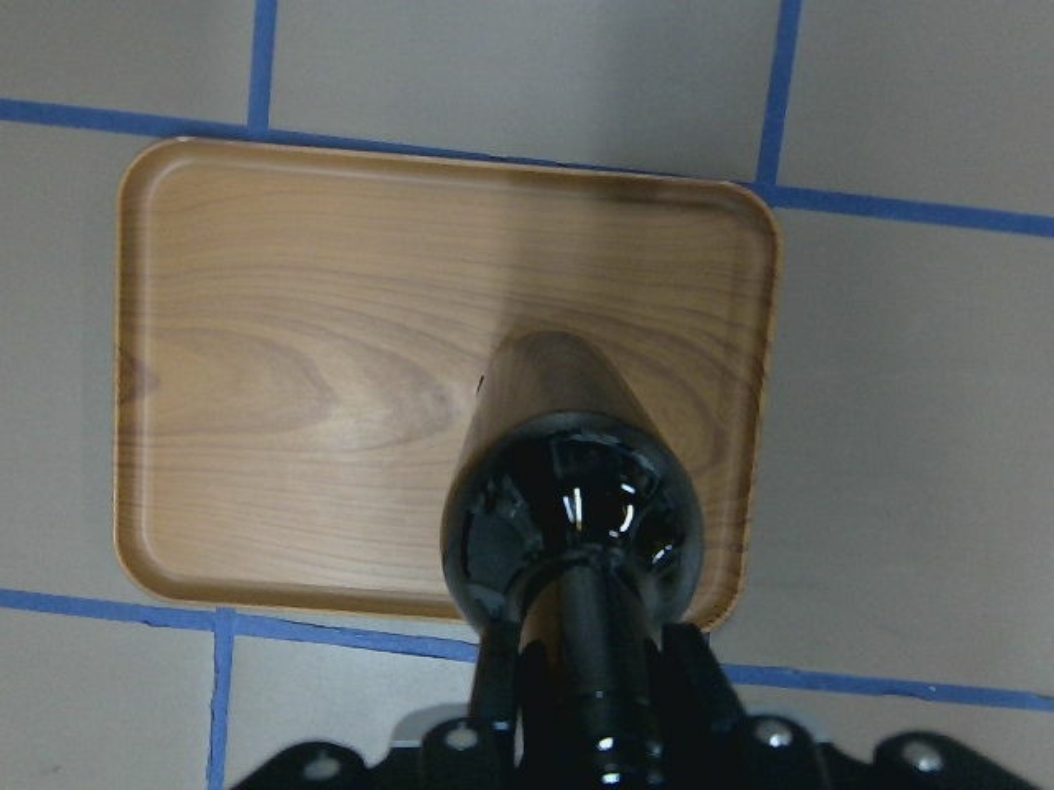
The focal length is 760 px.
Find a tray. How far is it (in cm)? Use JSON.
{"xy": [320, 303], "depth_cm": 36.6}
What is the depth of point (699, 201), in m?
0.36
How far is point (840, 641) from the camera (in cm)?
39.3
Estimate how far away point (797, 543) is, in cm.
38.6
